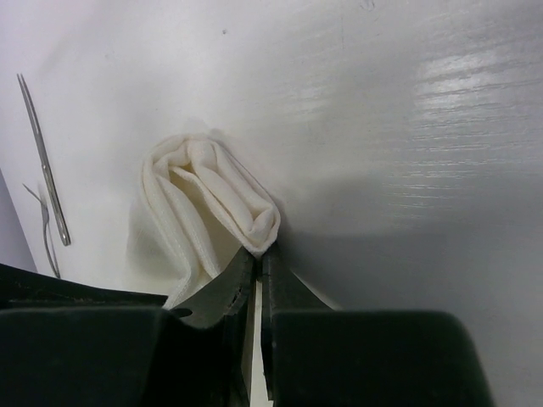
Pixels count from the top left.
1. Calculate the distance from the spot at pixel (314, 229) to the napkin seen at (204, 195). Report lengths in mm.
49 millimetres
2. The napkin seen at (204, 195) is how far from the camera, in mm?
144 millimetres
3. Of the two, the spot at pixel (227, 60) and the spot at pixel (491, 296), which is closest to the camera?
the spot at pixel (491, 296)
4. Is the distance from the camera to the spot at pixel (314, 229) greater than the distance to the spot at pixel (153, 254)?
no
